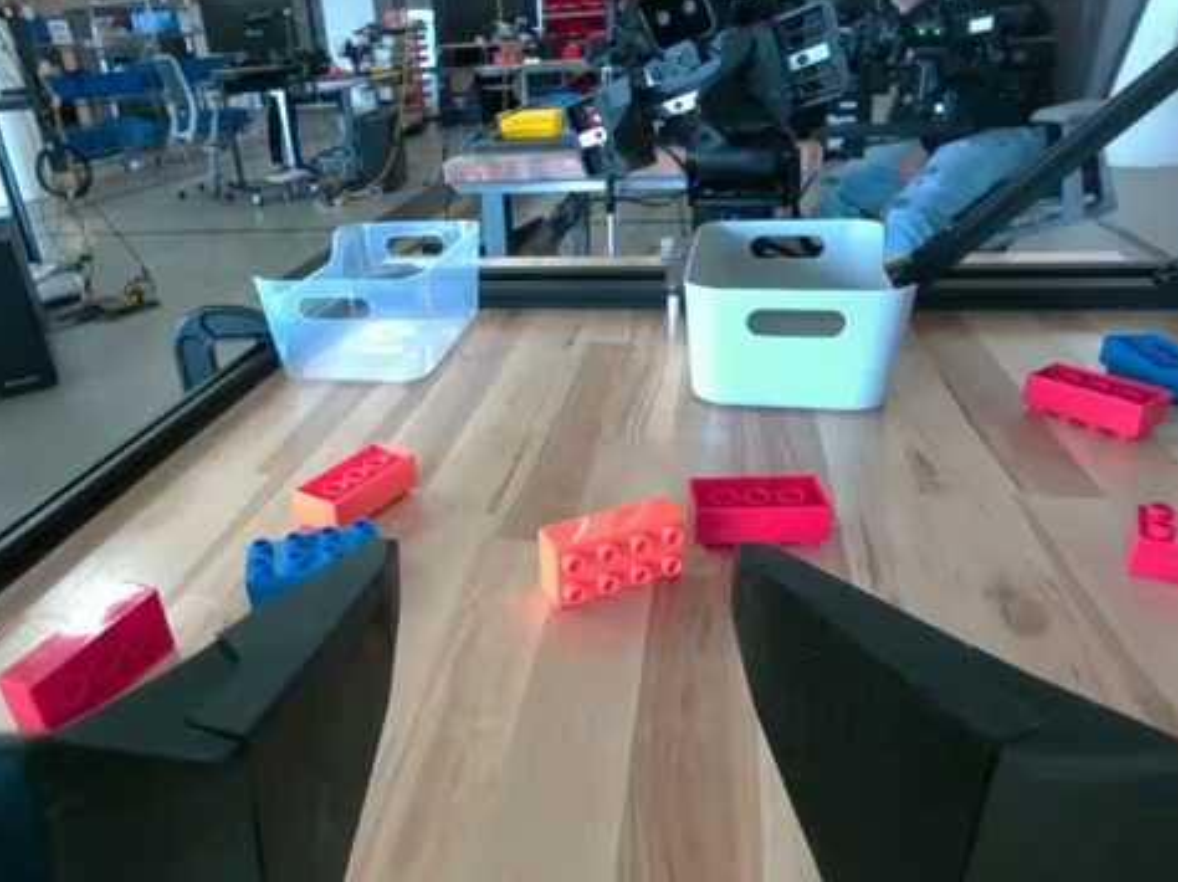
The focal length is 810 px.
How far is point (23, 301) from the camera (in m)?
2.920
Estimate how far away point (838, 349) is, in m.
0.493
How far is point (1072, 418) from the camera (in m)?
0.477
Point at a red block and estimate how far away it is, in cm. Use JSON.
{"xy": [85, 667], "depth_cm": 31.2}
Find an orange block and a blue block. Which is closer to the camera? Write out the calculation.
Orange block: at (610, 550), depth ≈ 35.7 cm
Blue block: at (1144, 359), depth ≈ 50.8 cm
Compare the depths: 35.7 < 50.8
Closer: orange block
